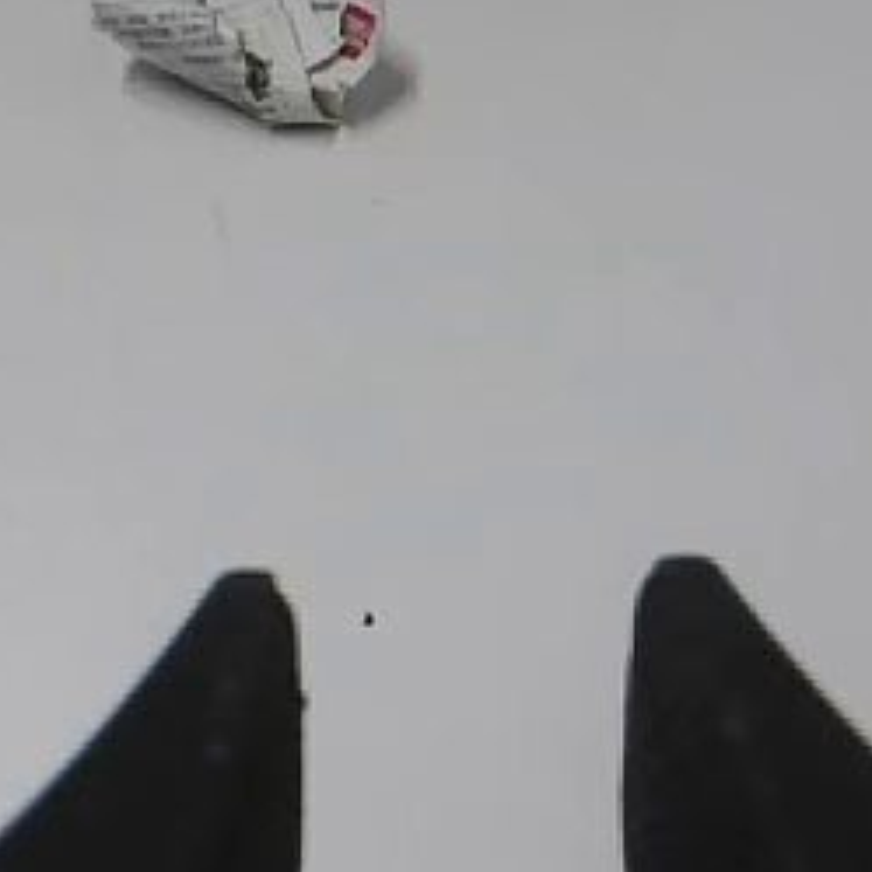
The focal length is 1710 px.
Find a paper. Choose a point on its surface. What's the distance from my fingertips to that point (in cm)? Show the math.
Where the fingertips would meet: pixel (474, 705), depth ~ 12.1 cm
Paper: pixel (253, 40), depth ~ 44.1 cm
Forward = object depth - fingertip depth = 44.1 - 12.1 = 32.0 cm
Right of the fingertips ~ -6.0 cm
Down from the fingertips ~ -10.4 cm
Distance = sqrt(forward**2 + right**2 + down**2) = sqrt(32.0**2 + (-6.0)**2 + (-10.4)**2) = 34.2 cm
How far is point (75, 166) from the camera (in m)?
0.441
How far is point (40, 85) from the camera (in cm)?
45.9
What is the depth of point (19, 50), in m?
0.467
